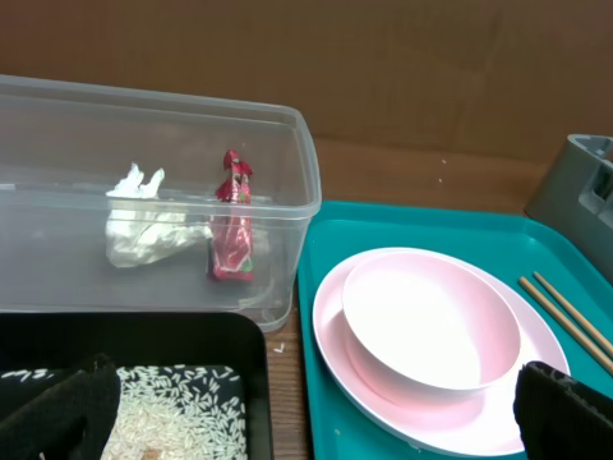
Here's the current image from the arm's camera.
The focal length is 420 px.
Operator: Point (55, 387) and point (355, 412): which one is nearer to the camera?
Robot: point (55, 387)
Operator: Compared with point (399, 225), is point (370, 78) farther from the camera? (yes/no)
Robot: Yes.
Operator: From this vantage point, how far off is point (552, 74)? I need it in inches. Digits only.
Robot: 23.2
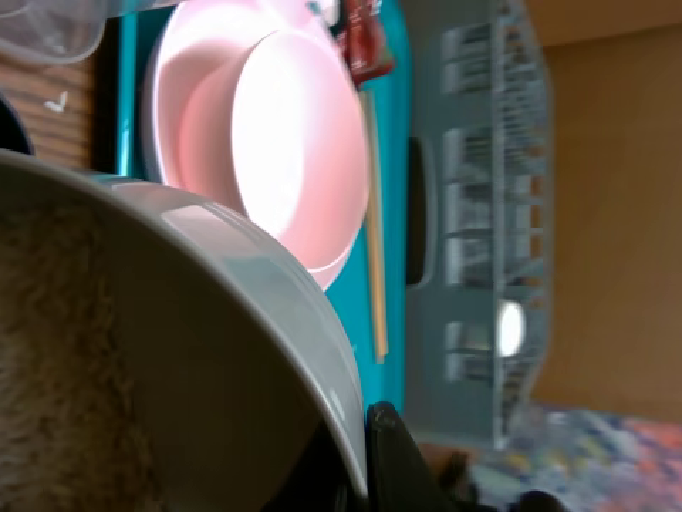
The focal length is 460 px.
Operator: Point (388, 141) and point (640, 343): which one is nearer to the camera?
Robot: point (388, 141)
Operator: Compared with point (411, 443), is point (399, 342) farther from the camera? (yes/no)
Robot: Yes.
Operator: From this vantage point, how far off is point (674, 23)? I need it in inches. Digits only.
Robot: 33.6
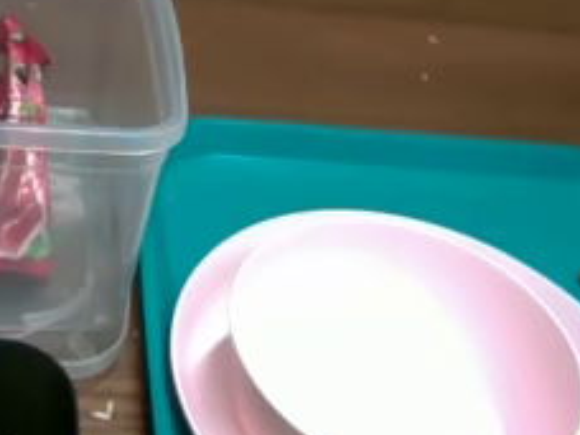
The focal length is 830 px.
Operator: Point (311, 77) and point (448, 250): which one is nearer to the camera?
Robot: point (448, 250)
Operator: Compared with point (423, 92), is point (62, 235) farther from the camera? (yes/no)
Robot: No.
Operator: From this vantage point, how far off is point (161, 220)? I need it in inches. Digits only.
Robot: 14.9
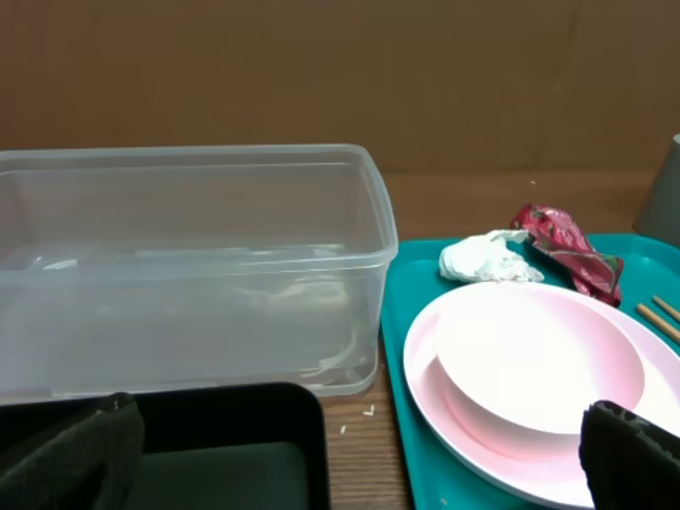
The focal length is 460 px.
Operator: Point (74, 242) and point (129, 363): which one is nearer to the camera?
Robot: point (129, 363)
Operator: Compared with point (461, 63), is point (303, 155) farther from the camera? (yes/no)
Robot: No.
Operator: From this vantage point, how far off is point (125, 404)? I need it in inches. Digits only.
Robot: 3.6
